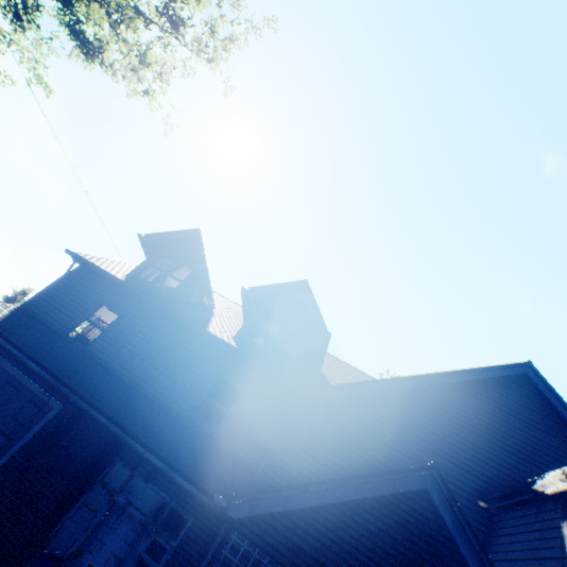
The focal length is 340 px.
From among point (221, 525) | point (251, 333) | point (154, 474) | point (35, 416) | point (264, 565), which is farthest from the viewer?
point (251, 333)

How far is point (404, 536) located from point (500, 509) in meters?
3.82

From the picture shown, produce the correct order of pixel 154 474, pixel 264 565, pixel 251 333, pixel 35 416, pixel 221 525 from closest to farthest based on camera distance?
pixel 264 565 → pixel 221 525 → pixel 154 474 → pixel 35 416 → pixel 251 333

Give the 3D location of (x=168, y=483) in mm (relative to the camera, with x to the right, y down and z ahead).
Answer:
(-2842, 4963, 8402)

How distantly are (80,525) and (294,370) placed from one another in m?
8.34

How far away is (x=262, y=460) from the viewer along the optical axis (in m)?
8.75

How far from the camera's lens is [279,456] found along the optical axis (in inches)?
351

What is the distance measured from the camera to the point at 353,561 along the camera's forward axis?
5.64m

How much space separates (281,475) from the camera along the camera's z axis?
8626 mm

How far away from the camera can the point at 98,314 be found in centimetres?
1449

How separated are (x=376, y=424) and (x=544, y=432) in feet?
15.7

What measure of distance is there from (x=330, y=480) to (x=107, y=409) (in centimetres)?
572

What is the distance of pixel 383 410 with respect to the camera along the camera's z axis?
980 cm

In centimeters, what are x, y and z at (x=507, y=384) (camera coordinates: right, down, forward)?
(693, 317, 1049)

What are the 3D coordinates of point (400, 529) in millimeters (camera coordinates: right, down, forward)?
(2059, 4330, 5949)

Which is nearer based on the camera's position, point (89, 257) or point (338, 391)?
point (338, 391)

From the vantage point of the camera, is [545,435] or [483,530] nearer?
[483,530]

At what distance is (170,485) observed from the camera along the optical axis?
8.37 meters

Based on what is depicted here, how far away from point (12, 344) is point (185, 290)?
5362mm

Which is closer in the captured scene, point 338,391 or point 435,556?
point 435,556

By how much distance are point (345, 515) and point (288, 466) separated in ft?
9.67

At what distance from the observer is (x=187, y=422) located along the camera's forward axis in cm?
936

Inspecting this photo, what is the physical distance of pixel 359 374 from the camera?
50.1 feet
